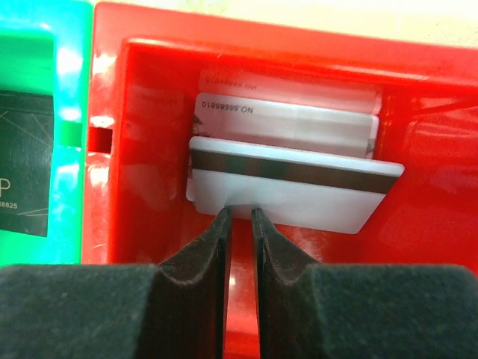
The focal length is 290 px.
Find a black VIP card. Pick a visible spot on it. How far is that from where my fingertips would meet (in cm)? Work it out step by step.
Where the fingertips would meet: at (241, 214), depth ≈ 15.0 cm
Black VIP card: at (25, 114), depth ≈ 15.3 cm
Ahead = object depth − fingertip depth = 15.3 − 15.0 = 0.3 cm
Right of the fingertips ≈ -11.4 cm
Down from the fingertips ≈ -5.2 cm
Total distance = √(ahead² + right² + down²) = √(0.3² + (-11.4)² + (-5.2)²) = 12.5 cm
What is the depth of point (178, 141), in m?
0.13
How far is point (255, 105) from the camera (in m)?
0.14
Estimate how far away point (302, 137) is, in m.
0.14
